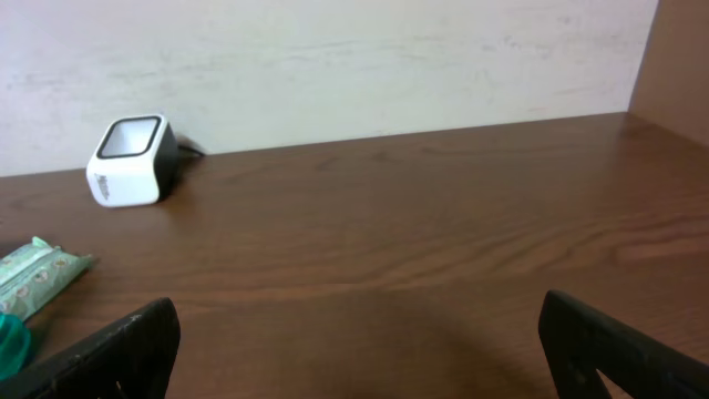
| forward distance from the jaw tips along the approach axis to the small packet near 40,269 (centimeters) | 20.4 |
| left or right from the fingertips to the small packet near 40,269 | left |
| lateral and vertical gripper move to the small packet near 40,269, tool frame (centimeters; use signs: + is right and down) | (-29.5, 13.0) |
